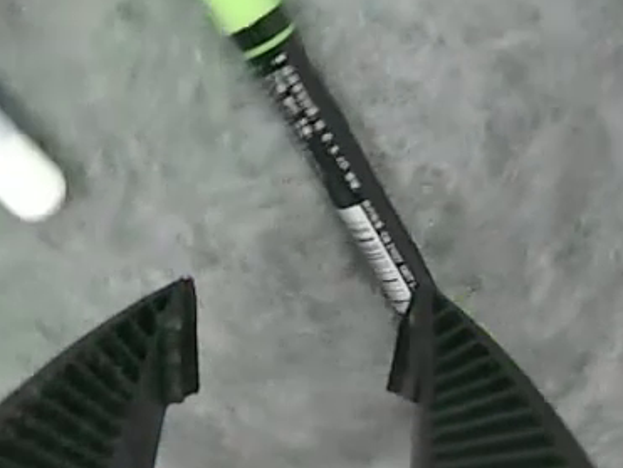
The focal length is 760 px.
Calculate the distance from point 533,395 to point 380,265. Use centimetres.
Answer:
6.1
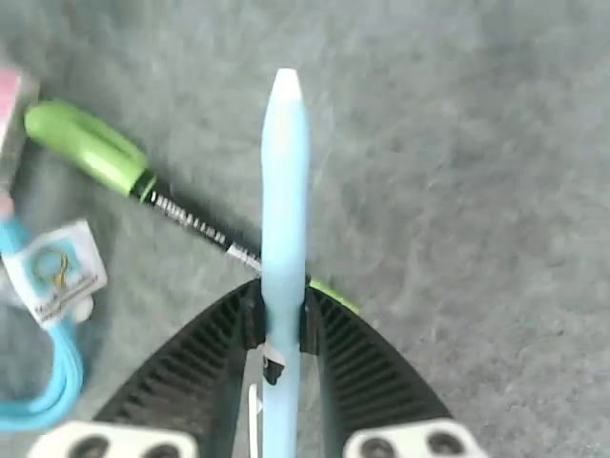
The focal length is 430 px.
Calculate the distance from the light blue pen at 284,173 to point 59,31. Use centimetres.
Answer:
11.8
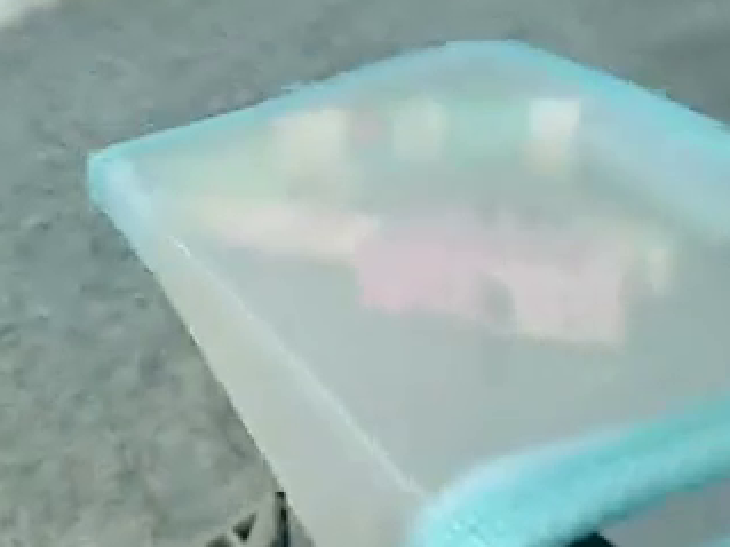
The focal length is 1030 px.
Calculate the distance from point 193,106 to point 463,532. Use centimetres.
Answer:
22.4
